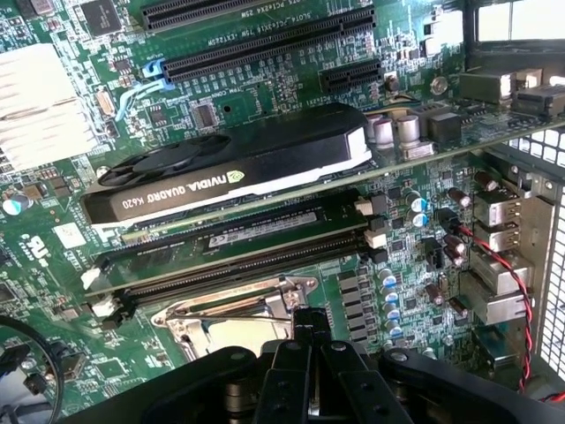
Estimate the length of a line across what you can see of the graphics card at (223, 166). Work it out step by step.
Physical span ~ 8.6 cm
Edge pixels: (81, 204), (364, 130)
Apparent span = sqrt((364 - 81)**2 + (204 - 130)**2) = 293 px
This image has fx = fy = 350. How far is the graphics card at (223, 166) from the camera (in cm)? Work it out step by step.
Distance = focal length * physical span / apparent span = 350 * 8.6 / 293 = 10.3 cm
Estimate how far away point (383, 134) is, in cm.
11.2
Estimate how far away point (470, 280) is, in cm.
20.6
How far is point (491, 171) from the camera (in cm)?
18.3
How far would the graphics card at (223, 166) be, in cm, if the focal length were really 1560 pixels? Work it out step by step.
Distance = focal length * physical span / apparent span = 1560 * 8.6 / 293 = 45.8 cm
